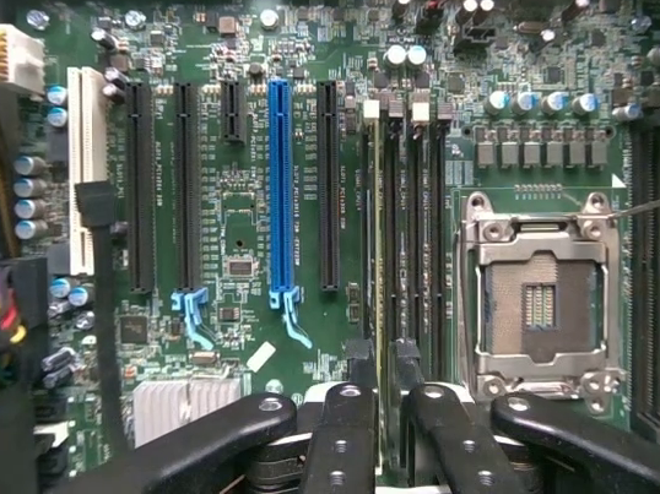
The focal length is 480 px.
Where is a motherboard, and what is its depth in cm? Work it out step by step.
Pixel: (355, 156)
Endpoints: (22, 237), (614, 212)
Size in the image = sqrt((614 - 22)**2 + (237 - 212)**2) = 593 px
True size ~ 26.5 cm
Depth = focal length * true size / size in the image = 480 * 26.5 / 593 = 21.5 cm
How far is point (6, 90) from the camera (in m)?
0.20
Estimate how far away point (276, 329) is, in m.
0.22
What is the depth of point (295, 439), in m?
0.09
